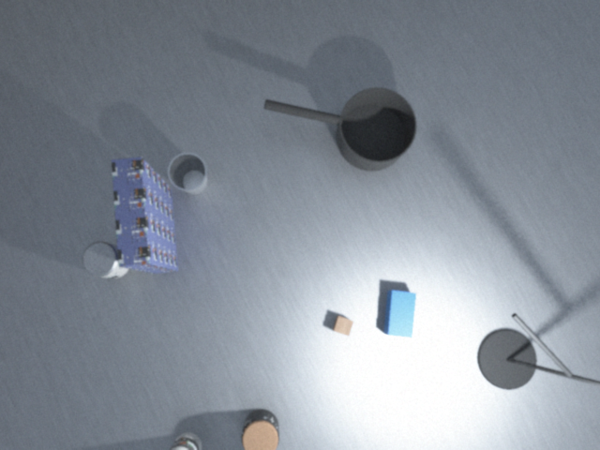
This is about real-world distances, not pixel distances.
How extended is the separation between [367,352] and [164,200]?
559 millimetres

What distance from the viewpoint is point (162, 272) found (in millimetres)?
1228

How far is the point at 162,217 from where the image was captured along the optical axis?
112.9cm

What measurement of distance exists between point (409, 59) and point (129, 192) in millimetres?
753

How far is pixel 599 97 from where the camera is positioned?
1.350m

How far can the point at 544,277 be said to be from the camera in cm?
128.7

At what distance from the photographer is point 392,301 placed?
47.85 inches

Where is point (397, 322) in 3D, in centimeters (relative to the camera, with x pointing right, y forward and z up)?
(21.2, 121.0, -21.3)

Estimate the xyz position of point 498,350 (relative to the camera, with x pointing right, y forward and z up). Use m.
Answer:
(0.441, 1.247, -0.279)

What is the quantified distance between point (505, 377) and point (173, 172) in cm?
85.9

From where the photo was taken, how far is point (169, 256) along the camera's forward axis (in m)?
1.158

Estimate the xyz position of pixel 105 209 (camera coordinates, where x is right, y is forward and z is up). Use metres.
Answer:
(-0.446, 1.261, 0.035)

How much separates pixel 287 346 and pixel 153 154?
538mm

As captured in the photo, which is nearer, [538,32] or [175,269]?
[175,269]

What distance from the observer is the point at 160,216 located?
111.0 cm

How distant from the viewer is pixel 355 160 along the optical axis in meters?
1.247

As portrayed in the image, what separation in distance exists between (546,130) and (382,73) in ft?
1.346

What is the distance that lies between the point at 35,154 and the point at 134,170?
435mm

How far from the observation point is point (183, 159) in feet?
3.947
